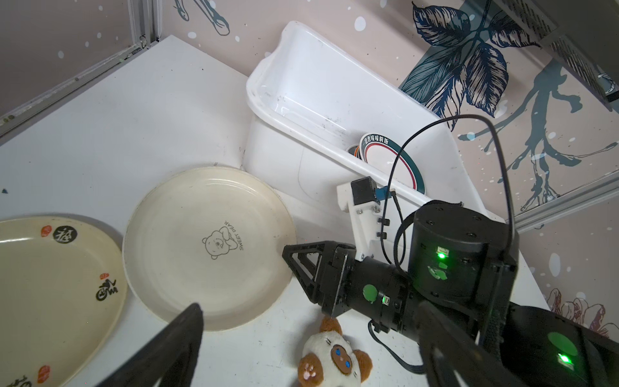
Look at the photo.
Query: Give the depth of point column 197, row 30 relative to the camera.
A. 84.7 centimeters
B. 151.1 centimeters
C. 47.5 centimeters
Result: C. 47.5 centimeters
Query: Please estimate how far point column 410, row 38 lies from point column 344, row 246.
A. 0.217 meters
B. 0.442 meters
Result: B. 0.442 meters
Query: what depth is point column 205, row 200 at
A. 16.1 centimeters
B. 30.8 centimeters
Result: B. 30.8 centimeters
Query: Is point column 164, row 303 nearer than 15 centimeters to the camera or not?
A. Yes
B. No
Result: B. No
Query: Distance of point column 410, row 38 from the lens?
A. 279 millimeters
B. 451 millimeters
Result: B. 451 millimeters
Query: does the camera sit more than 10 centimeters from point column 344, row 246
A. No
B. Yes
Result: B. Yes
